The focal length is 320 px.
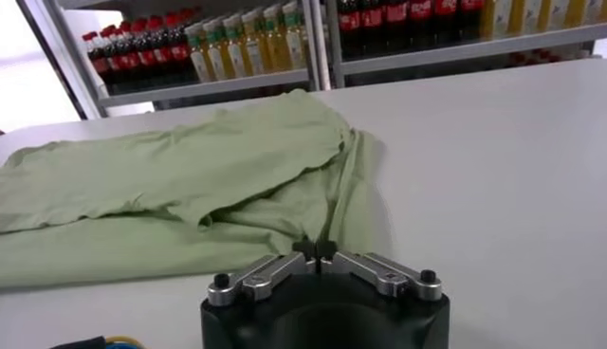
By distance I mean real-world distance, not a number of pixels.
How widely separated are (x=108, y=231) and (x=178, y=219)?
0.070m

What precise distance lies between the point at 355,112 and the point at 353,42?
658 mm

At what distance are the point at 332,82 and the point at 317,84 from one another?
7.8 centimetres

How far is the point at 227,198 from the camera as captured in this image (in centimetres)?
30.6

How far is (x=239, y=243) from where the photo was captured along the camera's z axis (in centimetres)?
27.5

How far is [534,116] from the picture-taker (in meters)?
0.357

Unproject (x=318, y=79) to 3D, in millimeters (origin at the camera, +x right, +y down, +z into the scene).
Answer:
(34, -304, 967)

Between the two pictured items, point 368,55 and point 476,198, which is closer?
point 476,198

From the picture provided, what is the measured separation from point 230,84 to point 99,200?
85.6 cm

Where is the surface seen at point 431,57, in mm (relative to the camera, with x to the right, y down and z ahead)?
(383, -373, 967)

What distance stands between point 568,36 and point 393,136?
0.870 meters

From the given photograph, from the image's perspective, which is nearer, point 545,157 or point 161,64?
point 545,157

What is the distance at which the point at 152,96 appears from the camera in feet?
3.988

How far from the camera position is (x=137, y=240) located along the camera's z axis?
0.935 ft

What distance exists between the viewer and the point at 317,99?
1.754 feet

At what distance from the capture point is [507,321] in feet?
0.556

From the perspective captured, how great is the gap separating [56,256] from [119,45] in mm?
1138

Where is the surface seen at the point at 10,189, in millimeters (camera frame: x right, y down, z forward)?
(-401, 15, 423)

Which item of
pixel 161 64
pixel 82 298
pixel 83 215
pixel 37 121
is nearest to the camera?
pixel 82 298

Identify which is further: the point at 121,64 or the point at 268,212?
the point at 121,64

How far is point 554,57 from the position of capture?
40.75 inches

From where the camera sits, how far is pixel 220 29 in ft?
3.582

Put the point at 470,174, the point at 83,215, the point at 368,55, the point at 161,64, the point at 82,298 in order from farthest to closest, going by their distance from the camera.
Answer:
the point at 161,64, the point at 368,55, the point at 83,215, the point at 470,174, the point at 82,298
